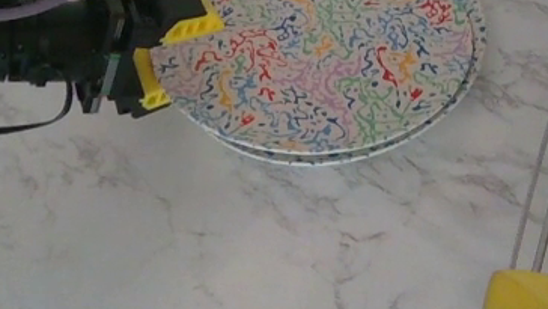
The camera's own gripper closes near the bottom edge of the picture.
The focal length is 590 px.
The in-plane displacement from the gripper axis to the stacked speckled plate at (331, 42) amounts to 8.3 cm to the right and 11.2 cm down.
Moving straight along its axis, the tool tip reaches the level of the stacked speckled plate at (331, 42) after 38.6 cm.
